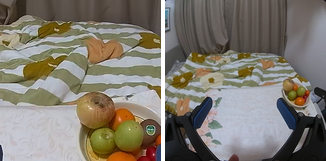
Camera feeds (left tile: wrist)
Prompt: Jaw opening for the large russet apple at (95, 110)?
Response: Roughly 72 mm.

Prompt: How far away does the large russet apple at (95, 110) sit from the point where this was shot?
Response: Roughly 325 mm.

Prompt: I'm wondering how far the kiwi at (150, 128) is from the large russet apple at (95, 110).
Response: Roughly 119 mm.

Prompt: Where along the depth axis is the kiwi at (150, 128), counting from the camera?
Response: Roughly 337 mm.

